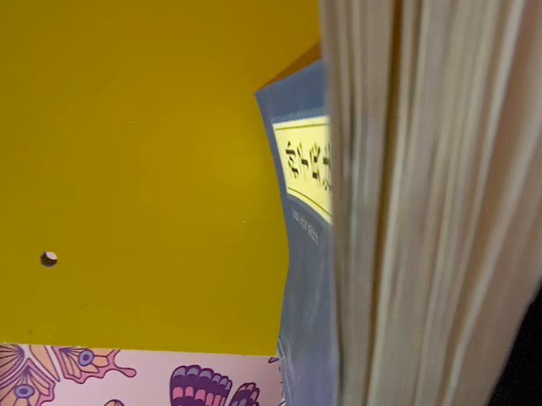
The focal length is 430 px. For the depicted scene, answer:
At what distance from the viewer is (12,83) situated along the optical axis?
196 mm

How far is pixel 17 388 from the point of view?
24.13 inches

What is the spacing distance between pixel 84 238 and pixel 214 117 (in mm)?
75

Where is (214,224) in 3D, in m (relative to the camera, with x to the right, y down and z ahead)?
(-0.025, 0.011, 0.221)

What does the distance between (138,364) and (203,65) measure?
53.2 centimetres

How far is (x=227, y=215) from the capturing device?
222 millimetres

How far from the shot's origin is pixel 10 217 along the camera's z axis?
7.87 inches

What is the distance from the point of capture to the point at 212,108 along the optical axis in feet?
0.71

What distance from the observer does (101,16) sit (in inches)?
7.90

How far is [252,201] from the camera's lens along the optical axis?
22.4 cm

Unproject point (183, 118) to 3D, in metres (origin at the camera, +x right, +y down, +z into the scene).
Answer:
(-0.037, -0.034, 0.212)

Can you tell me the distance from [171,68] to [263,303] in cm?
11.3

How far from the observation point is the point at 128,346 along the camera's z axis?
0.22 metres

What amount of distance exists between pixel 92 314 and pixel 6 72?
96mm

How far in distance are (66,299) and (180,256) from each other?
0.162 ft

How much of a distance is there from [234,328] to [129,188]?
8.1 centimetres

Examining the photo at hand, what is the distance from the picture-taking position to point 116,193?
0.684 ft

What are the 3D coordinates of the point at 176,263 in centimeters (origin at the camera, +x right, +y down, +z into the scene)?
(-4.3, 2.8, 21.8)
